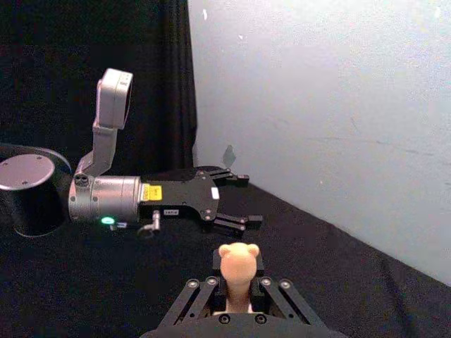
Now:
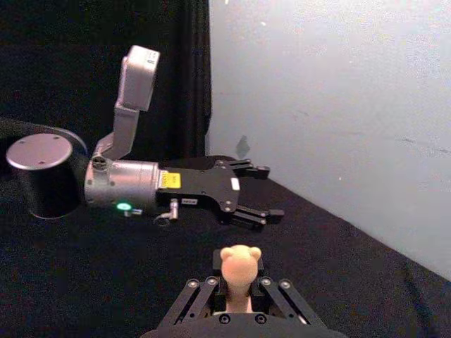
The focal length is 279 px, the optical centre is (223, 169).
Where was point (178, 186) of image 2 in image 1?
[160, 198]
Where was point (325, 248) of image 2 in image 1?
[309, 250]
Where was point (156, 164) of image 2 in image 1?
[137, 178]
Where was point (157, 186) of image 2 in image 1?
[139, 199]
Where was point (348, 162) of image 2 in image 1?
[327, 166]
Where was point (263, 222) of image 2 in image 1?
[243, 228]
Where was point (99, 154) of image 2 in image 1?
[81, 171]
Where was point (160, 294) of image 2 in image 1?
[147, 305]
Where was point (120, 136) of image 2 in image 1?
[100, 154]
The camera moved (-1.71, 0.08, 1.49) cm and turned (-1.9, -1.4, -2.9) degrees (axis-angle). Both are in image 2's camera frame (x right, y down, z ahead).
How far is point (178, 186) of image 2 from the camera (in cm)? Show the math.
Match in image 1: (160, 198)
Lens distortion: small
Corrected for the turn = (160, 198) rotated by (1.9, 1.4, 2.9) degrees = (166, 186)
Parallax in x = 166 - 178 = -12 px
Pixels from centre = 166 - 223 = -57 px
Depth = (focal length * move right - pixels from centre * move ahead) / parallax = (279 * (-1.71) - (-57) * 1.49) / (-12) = (-477.09 - (-84.93)) / (-12) = -392.16 / (-12) = 32.7 cm
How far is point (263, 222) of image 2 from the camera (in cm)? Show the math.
Match in image 1: (243, 228)
Lens distortion: small
Corrected for the turn = (243, 228) rotated by (1.9, 1.4, 2.9) degrees = (247, 220)
Parallax in x = 247 - 263 = -16 px
Pixels from centre = 247 - 223 = 24 px
Depth = (focal length * move right - pixels from centre * move ahead) / parallax = (279 * (-1.71) - 24 * 1.49) / (-16) = (-477.09 - 35.76) / (-16) = -512.85 / (-16) = 32.1 cm
